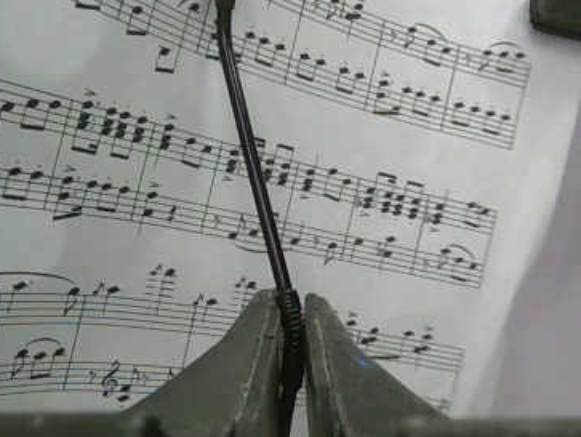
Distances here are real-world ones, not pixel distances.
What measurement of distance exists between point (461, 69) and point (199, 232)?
0.278 ft

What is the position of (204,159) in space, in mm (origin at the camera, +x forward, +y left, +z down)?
(153, 21, -14)

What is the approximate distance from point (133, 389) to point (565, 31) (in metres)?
0.151

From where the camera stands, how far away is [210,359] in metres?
0.101

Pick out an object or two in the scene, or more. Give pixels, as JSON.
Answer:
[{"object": "thin black page-holder wire", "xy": [247, 143]}]

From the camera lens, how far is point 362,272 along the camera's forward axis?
6.72 inches

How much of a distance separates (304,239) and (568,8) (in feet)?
0.304

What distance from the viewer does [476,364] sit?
179 mm

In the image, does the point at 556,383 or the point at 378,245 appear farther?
the point at 556,383

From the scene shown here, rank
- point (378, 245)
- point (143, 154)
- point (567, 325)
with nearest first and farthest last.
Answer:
point (143, 154)
point (378, 245)
point (567, 325)

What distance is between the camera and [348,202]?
168mm

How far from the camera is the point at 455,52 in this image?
6.81 inches

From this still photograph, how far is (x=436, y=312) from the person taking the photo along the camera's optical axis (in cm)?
17.6

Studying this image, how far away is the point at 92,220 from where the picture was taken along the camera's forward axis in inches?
5.81

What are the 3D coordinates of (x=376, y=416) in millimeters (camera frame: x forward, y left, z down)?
(77, -11, 24)

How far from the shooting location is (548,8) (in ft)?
0.539

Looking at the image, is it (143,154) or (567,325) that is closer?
(143,154)
